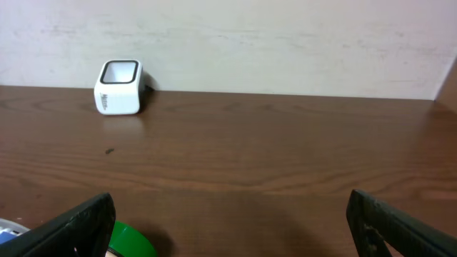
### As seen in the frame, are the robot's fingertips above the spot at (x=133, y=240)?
yes

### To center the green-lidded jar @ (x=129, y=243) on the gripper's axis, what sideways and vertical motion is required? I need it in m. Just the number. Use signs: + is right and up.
(-0.080, -0.095)

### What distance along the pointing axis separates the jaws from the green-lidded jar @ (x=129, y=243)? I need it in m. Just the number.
0.061

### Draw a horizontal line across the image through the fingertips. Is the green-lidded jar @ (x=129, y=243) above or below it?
below

